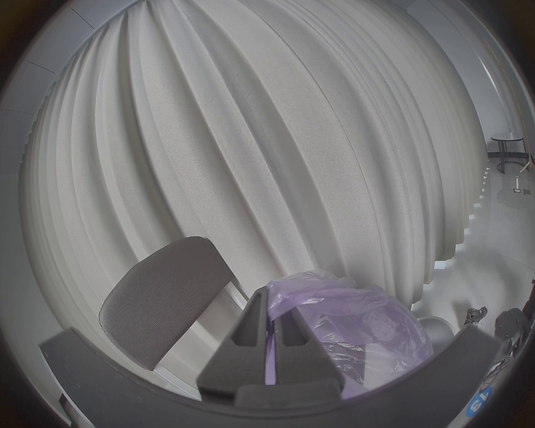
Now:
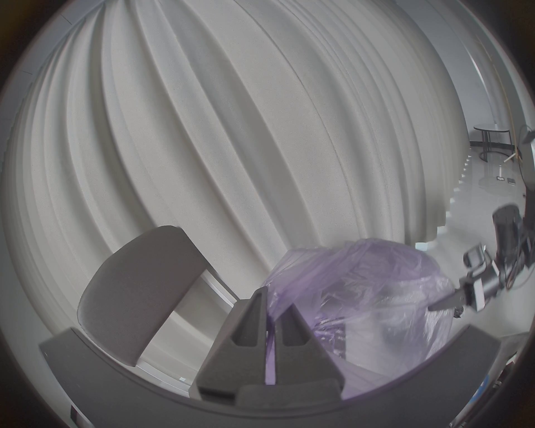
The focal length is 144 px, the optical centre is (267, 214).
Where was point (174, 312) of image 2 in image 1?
[196, 321]
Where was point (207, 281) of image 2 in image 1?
[230, 292]
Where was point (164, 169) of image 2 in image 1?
[197, 183]
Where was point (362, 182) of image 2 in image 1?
[386, 202]
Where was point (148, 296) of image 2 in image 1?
[174, 304]
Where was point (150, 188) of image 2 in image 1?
[181, 200]
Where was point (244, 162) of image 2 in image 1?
[278, 182]
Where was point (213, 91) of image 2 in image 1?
[248, 111]
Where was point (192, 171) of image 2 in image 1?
[224, 187]
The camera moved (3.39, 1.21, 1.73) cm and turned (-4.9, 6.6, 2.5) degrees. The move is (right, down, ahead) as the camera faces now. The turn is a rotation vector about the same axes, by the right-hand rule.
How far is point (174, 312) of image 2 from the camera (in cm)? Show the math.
Match in image 1: (196, 321)
Lens distortion: too large to triangulate
Estimated depth ≈ 37.4 cm
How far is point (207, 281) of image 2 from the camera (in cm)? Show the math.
Match in image 1: (230, 292)
Lens distortion: too large to triangulate
Estimated depth ≈ 45.8 cm
